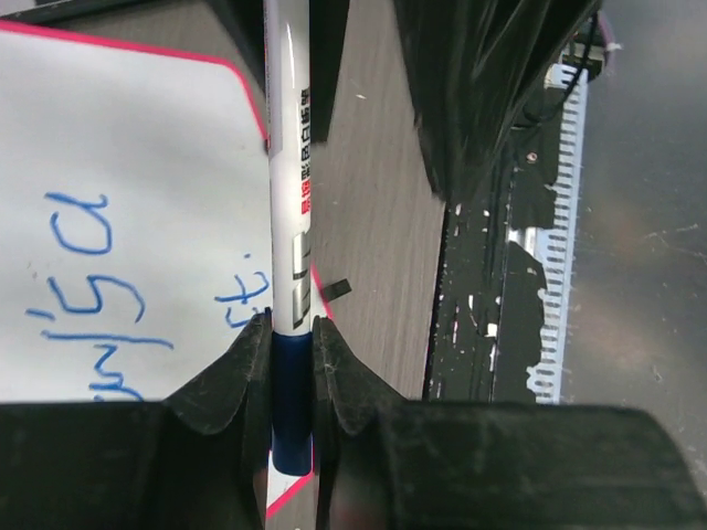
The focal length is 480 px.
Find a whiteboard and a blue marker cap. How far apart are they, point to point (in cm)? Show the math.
Whiteboard: pixel (71, 144), depth ≈ 29.3 cm
Blue marker cap: pixel (292, 361), depth ≈ 12.4 cm
Gap in the image plane ≈ 17.1 cm
Depth gap = 29.3 - 12.4 = 16.9 cm
Total distance = √(gap in the image plane² + depth gap²) = √(17.1² + 16.9²) = 24.0 cm
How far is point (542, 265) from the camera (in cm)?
46.9
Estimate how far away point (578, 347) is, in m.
0.462
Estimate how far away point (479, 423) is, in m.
0.033
